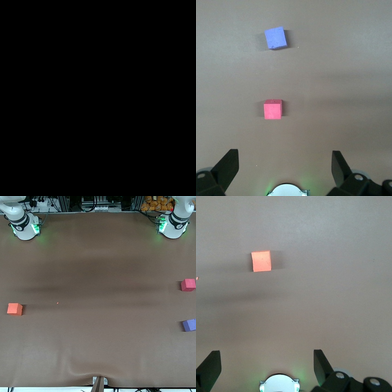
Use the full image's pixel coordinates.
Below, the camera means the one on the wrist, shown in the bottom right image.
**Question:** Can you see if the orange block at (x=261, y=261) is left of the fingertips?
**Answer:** Yes.

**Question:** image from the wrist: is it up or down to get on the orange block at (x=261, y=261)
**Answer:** Up.

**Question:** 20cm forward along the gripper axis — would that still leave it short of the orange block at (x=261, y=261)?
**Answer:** Yes.

